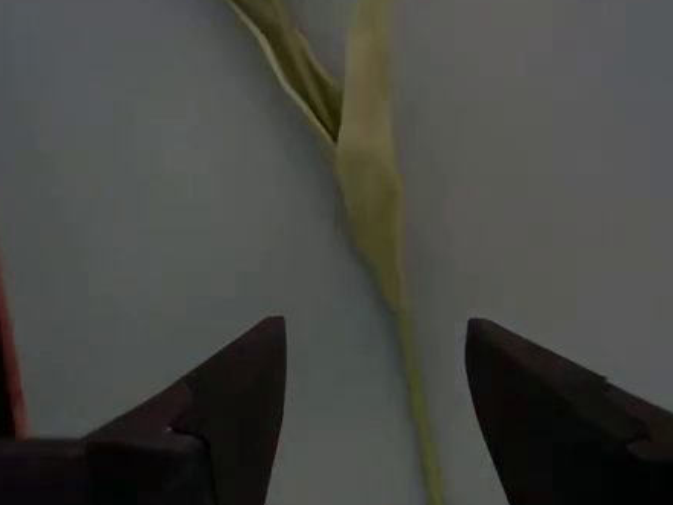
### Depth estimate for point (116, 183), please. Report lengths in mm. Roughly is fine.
165 millimeters.

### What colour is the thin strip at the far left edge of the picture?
It is a reddish-orange colour.

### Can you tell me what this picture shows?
A dim view past two dark gripper fingers shows a long, thin, yellowish-green leaf-like item lying on a plain grey surface, with part of a reddish object at the left edge.

